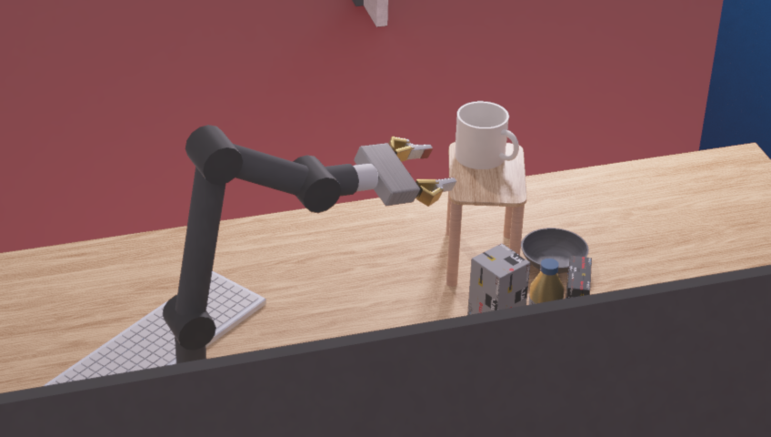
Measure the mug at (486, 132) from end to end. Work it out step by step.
Physical size ≈ 12.4 cm
Edges: (486, 102), (486, 168)
Apparent size = 168 - 102 = 66 px
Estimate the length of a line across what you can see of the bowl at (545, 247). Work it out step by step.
Physical size ≈ 12.1 cm
Edges: (521, 243), (586, 255)
Apparent size = √((586 - 521)² + (255 - 243)²) = 66 px
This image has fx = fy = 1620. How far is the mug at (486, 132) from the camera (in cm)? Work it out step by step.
Depth = focal length × physical size / apparent size = 1620 × 12.4 / 66 = 304.4 cm
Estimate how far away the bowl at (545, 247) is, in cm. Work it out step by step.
Depth = focal length × physical size / apparent size = 1620 × 12.1 / 66 = 297.0 cm
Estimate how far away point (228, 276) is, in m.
2.919
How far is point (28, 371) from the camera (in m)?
2.691
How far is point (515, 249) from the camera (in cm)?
286.0
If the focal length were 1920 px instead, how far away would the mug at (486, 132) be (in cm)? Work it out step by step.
Depth = focal length × physical size / apparent size = 1920 × 12.4 / 66 = 360.7 cm
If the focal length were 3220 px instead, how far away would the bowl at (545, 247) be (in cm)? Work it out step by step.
Depth = focal length × physical size / apparent size = 3220 × 12.1 / 66 = 590.3 cm
